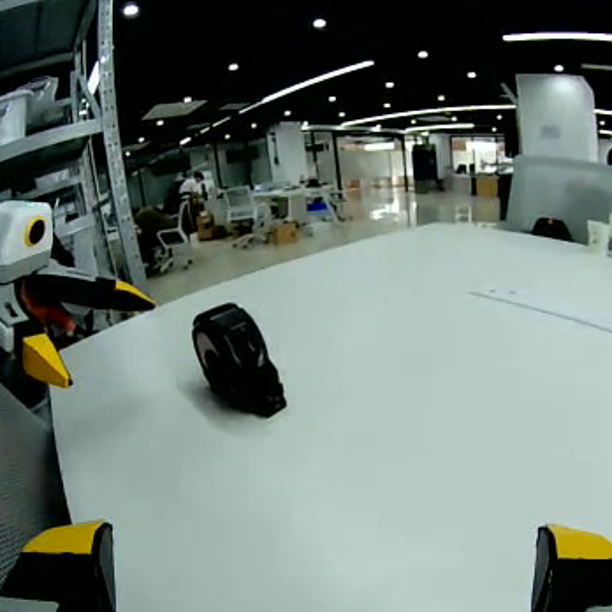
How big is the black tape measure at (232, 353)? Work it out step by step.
Real size: about 10.4 cm
Edge pixels: (212, 308), (259, 415)
Apparent size = sqrt((259 - 212)^2 + (415 - 308)^2) = 117 px
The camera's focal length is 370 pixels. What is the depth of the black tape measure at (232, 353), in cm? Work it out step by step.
Distance from the camera = focal length * real size / apparent size = 370 * 10.4 / 117 = 32.9 cm
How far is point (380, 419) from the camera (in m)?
0.295
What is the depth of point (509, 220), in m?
1.095
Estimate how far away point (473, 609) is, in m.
0.143
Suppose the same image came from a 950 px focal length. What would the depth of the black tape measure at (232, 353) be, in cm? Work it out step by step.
Distance from the camera = focal length * real size / apparent size = 950 * 10.4 / 117 = 84.4 cm
